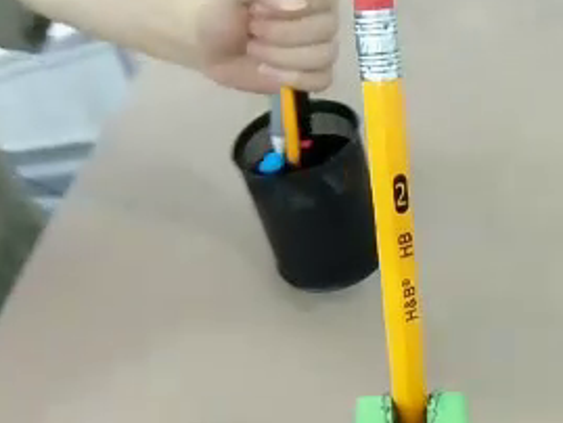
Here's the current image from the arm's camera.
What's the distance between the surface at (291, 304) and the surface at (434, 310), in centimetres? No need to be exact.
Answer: 10
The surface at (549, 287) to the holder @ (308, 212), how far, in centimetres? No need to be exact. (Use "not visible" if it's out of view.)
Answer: 16
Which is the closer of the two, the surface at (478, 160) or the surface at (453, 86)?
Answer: surface at (478, 160)
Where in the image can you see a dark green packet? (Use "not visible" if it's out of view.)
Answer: not visible
